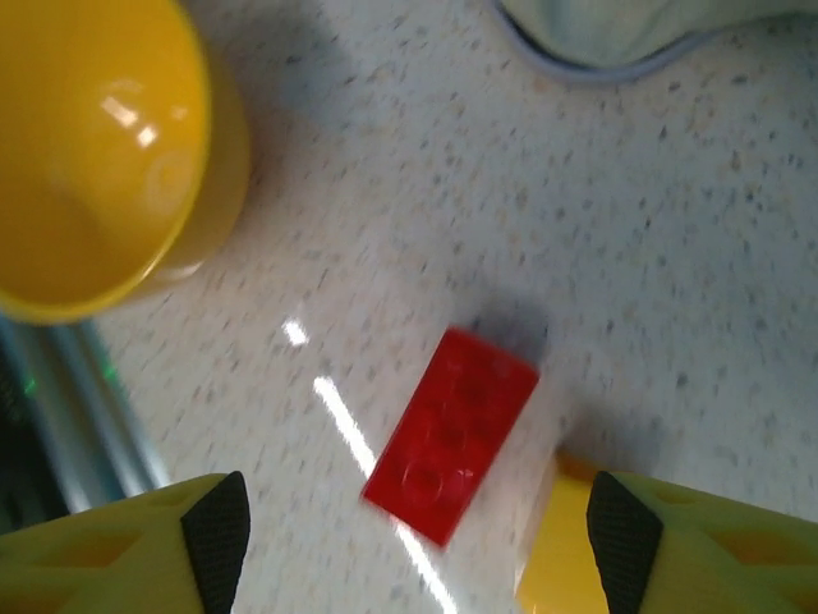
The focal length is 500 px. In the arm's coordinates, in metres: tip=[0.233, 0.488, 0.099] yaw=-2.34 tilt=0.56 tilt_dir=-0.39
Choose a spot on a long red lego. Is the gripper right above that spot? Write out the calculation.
Long red lego: at (473, 393)
Going straight down, the gripper lands at: (463, 435)
Offset right in the picture ≈ 0.004 m
Offset up in the picture ≈ 0.013 m
Picture right, in the arm's axes = (cos(yaw), sin(yaw)) = (cos(-2.34), sin(-2.34)) = (-0.696, -0.718)
Picture up, in the arm's axes = (-sin(yaw), cos(yaw)) = (0.718, -0.696)
Move = offset right × picture right + offset up × picture up = 0.004 × (-0.696, -0.718) + 0.013 × (0.718, -0.696) = (0.007, -0.012) m
Goal = tip + move = (0.233, 0.488) + (0.007, -0.012) = (0.240, 0.476) m
Distance to move = √(0.007² + (-0.012)²) = 0.014 m
Lined up (within 0.02 m)? 0.014 < 0.02, so yes
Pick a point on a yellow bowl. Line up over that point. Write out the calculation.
Yellow bowl: at (125, 143)
Going straight down, the gripper lands at: (463, 435)
Offset right in the picture ≈ -0.132 m
Offset up in the picture ≈ 0.109 m
Picture right, in the arm's axes = (cos(yaw), sin(yaw)) = (cos(-2.34), sin(-2.34)) = (-0.696, -0.718)
Picture up, in the arm's axes = (-sin(yaw), cos(yaw)) = (0.718, -0.696)
Move = offset right × picture right + offset up × picture up = -0.132 × (-0.696, -0.718) + 0.109 × (0.718, -0.696) = (0.170, 0.019) m
Goal = tip + move = (0.233, 0.488) + (0.170, 0.019) = (0.403, 0.507) m
Distance to move = √(0.170² + 0.019²) = 0.171 m
Lined up before the move (within 0.02 m)? 0.171 ≥ 0.02, so no
